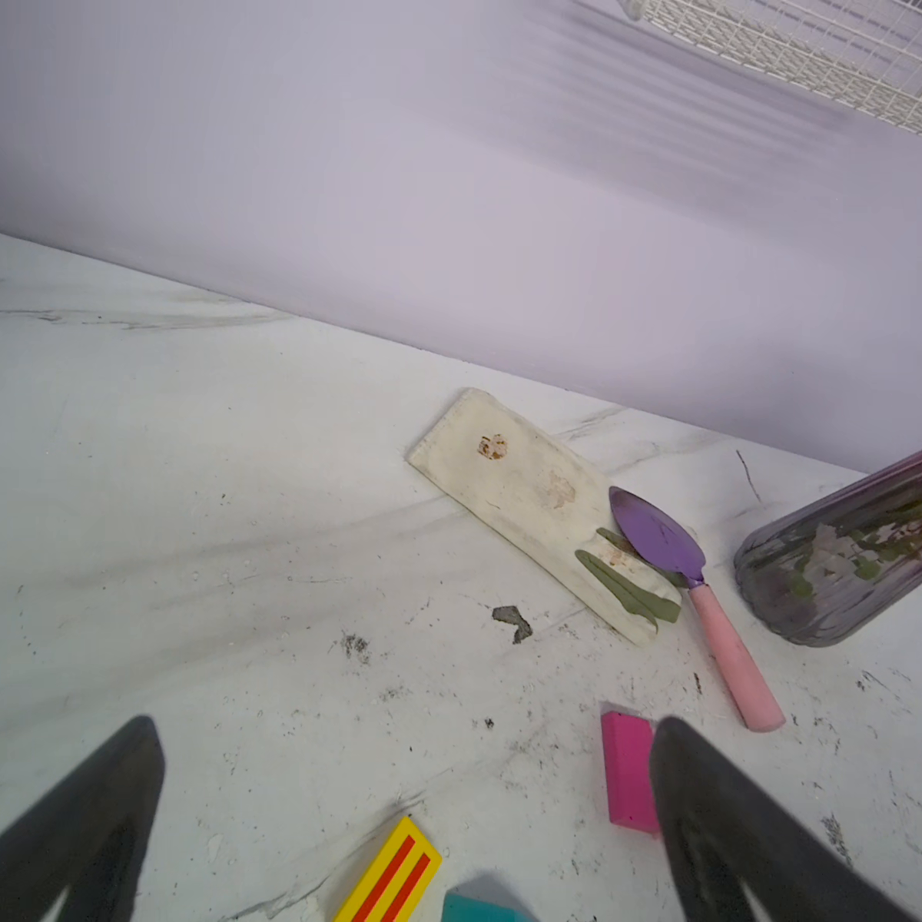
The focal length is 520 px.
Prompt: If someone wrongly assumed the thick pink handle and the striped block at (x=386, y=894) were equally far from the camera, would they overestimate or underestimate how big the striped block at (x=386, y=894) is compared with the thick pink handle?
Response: Overestimate.

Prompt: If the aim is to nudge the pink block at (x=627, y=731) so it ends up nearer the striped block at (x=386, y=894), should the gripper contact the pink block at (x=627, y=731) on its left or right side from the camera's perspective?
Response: Right.

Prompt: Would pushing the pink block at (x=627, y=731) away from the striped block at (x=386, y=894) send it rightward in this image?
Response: Yes.

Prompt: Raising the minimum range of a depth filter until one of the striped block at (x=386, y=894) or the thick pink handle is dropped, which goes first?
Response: The striped block.

